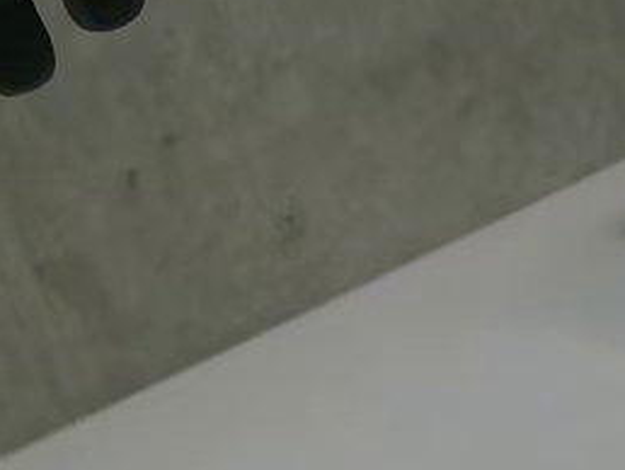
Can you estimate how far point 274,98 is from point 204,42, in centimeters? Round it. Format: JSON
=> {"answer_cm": 7}
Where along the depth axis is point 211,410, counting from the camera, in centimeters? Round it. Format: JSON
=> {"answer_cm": 65}
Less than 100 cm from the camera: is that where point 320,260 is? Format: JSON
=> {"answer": true}
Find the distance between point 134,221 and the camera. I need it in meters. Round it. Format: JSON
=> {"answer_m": 0.73}
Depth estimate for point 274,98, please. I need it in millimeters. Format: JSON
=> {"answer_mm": 774}
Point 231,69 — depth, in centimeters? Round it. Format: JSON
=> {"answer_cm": 76}
